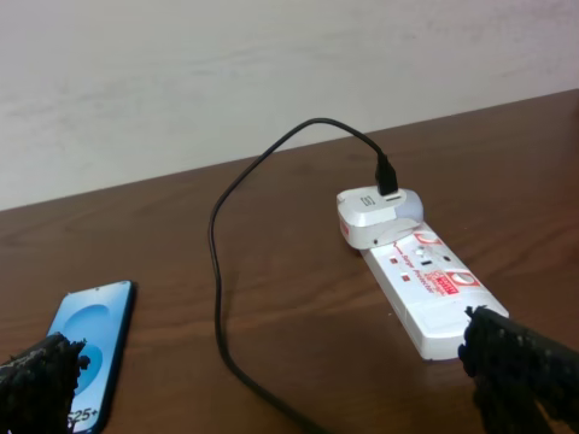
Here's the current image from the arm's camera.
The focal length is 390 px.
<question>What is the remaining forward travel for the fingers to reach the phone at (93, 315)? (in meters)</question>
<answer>0.209 meters</answer>
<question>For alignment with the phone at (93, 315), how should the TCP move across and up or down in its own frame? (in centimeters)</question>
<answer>left: 14.6 centimeters / down: 15.6 centimeters</answer>
